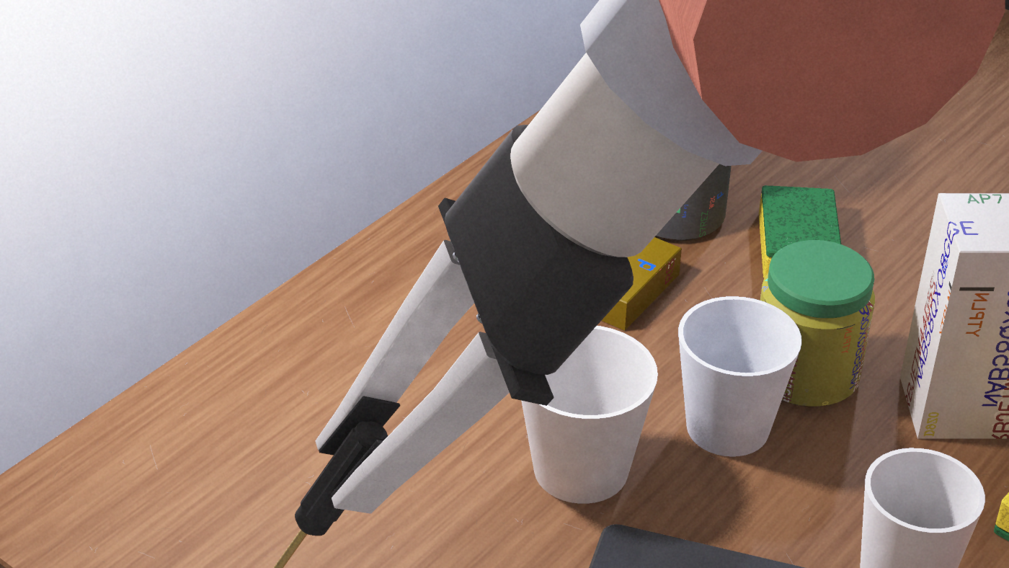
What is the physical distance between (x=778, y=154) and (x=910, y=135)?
36.11 inches

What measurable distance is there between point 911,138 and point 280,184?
535 mm

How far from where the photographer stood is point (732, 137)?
610mm

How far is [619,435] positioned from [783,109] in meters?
0.526

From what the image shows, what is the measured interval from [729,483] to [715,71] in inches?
24.38

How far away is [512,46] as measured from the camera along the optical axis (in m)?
1.677

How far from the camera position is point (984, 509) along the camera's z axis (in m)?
1.128

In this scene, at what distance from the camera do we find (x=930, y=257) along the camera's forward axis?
1.147 meters

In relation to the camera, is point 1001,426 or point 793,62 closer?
point 793,62

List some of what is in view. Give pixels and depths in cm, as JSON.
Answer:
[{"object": "screwdriver", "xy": [320, 495], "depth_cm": 75.7}, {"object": "cup", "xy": [738, 346], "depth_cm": 117.9}]

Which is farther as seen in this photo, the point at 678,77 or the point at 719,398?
the point at 719,398

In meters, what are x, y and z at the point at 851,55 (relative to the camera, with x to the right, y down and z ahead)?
(0.114, -0.075, 0.570)

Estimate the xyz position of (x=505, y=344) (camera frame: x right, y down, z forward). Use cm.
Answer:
(0.0, 2.3, 66.3)

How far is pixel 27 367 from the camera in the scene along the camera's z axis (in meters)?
1.325

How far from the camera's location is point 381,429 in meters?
0.749

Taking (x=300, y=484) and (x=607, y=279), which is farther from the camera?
(x=300, y=484)

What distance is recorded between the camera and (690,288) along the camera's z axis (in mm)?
1302

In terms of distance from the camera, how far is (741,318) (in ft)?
3.832
